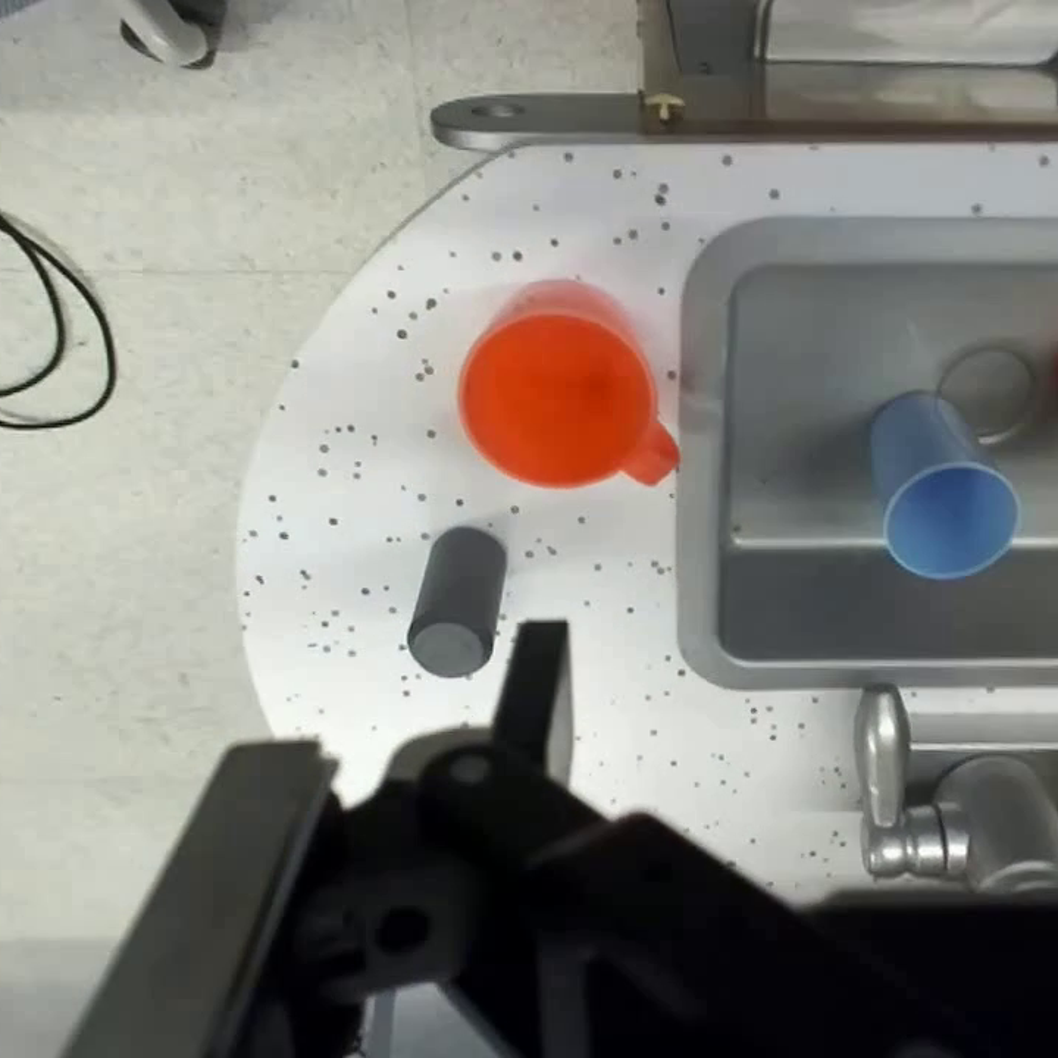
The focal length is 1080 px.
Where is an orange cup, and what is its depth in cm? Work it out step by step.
Location: (556, 391)
Edges: (463, 428), (647, 366)
Size in the image = √((647 − 463)² + (428 − 366)²) = 194 px
Real size ≈ 5.6 cm
Depth = focal length × real size / size in the image = 1080 × 5.6 / 194 = 31.2 cm
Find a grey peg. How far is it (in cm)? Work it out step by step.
Location: (459, 603)
Edges: (418, 592), (498, 612)
Size in the image = √((498 − 418)² + (612 − 592)²) = 82 px
Real size ≈ 2.6 cm
Depth = focal length × real size / size in the image = 1080 × 2.6 / 82 = 34.2 cm
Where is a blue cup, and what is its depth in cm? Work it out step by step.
Location: (949, 507)
Edges: (876, 497), (1000, 472)
Size in the image = √((1000 − 876)² + (497 − 472)²) = 126 px
Real size ≈ 4.4 cm
Depth = focal length × real size / size in the image = 1080 × 4.4 / 126 = 37.7 cm
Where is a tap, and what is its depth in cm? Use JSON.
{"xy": [1005, 822], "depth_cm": 40.1}
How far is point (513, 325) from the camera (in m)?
0.295
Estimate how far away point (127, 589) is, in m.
1.070
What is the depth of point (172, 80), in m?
0.822
